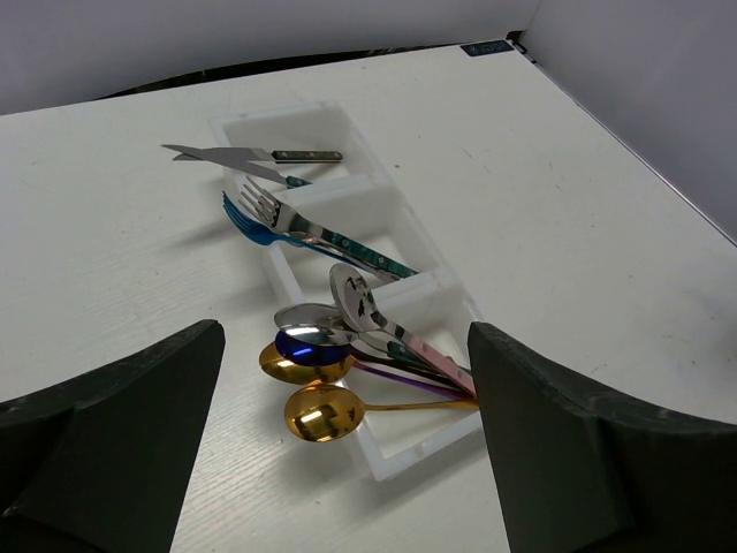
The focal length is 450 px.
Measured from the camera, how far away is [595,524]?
71 millimetres

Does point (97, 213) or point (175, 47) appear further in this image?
point (175, 47)

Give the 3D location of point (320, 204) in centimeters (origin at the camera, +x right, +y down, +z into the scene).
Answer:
(-3.6, -7.0, 41.4)

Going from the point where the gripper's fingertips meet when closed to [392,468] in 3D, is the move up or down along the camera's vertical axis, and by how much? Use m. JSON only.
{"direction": "down", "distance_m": 0.107}

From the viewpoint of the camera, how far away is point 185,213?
46.9 centimetres

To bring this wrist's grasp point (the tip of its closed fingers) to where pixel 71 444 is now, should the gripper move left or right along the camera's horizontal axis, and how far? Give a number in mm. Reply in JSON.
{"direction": "left", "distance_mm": 43}

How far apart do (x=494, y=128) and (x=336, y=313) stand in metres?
0.461

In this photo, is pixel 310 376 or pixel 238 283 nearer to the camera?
pixel 310 376

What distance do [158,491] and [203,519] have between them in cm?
26.3

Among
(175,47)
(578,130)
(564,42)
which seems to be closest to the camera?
(175,47)

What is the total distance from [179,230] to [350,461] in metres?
0.278

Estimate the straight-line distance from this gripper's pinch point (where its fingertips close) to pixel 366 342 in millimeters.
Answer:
201

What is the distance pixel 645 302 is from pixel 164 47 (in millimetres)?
671

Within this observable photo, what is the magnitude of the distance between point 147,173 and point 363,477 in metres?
0.381

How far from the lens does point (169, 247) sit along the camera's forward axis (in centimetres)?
44.3

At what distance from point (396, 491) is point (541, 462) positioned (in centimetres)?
30.4

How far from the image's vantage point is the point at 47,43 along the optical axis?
1.596ft

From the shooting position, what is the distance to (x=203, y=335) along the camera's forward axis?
0.439 feet

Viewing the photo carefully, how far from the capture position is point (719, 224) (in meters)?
0.693

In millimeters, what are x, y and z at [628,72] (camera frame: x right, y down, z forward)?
(437, -340, 727)

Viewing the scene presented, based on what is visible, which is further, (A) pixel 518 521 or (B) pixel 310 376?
(B) pixel 310 376

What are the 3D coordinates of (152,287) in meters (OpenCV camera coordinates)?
(-0.192, 0.006, 0.417)

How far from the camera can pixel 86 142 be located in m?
0.493

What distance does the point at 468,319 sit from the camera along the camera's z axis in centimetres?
42.3

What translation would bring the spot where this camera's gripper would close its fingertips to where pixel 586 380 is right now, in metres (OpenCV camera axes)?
(0.053, 0.004, -0.055)

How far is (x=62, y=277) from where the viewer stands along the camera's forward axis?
1.329 ft

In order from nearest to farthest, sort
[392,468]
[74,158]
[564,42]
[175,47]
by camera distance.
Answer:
[392,468] < [74,158] < [175,47] < [564,42]
